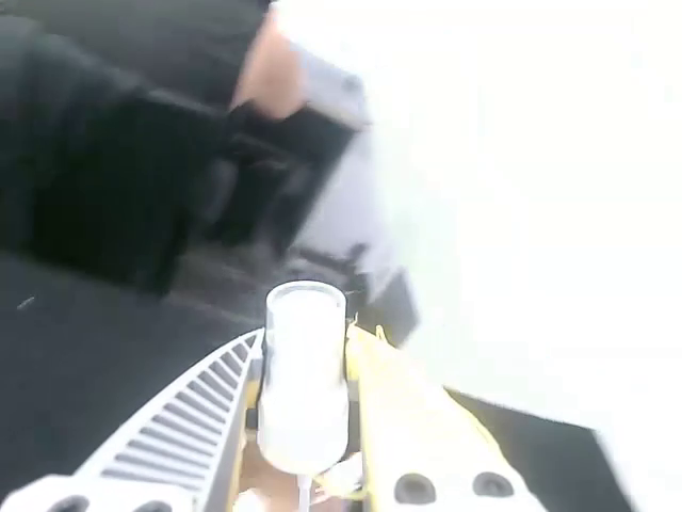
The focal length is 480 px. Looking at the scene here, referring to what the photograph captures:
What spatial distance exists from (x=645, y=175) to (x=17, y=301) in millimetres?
992

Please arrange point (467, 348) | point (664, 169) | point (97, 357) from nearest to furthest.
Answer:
point (97, 357), point (664, 169), point (467, 348)

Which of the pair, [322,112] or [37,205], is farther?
[322,112]

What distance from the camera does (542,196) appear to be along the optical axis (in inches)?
43.10

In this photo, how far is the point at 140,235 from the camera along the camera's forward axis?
82.4 centimetres

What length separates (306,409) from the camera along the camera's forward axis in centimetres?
12.6

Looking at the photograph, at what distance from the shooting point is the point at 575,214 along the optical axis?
3.242 ft

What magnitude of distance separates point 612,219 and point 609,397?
32.3cm

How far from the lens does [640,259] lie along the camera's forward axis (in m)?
0.82

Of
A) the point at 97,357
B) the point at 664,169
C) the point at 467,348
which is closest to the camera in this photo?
the point at 97,357

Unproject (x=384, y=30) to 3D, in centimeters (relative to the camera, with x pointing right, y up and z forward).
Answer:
(19.9, 78.7, 174.4)

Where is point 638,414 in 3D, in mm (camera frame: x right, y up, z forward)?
(470, -248, 735)

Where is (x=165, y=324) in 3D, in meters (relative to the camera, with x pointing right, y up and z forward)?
(-0.217, -0.099, 0.647)

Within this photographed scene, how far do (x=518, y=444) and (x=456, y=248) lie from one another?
0.72 meters

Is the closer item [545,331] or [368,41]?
[545,331]

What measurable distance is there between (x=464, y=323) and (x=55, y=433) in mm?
946

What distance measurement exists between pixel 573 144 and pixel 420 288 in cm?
58.6

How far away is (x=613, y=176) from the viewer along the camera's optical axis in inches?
36.58

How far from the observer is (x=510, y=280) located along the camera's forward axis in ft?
3.62

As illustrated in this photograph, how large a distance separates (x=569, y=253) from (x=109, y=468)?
3.384 ft

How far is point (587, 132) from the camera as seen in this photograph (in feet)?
3.36

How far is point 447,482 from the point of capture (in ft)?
0.25
